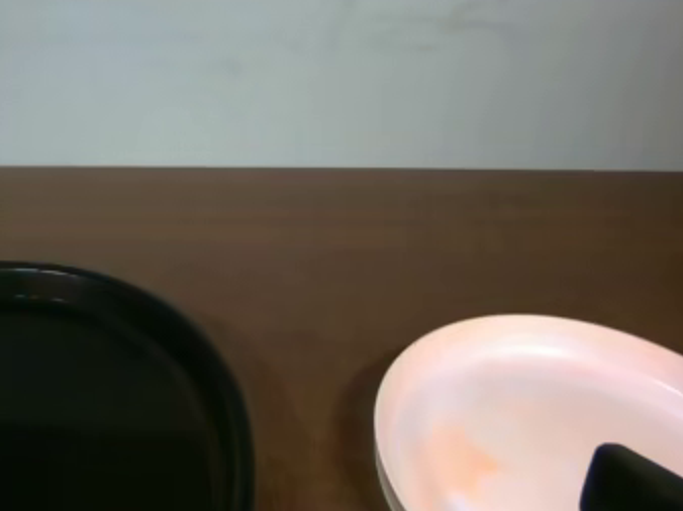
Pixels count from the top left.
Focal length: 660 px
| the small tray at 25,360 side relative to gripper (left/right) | Left. |
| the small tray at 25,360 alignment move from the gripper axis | 14 cm to the left, 16 cm down. |
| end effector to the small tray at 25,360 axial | 25 cm. |
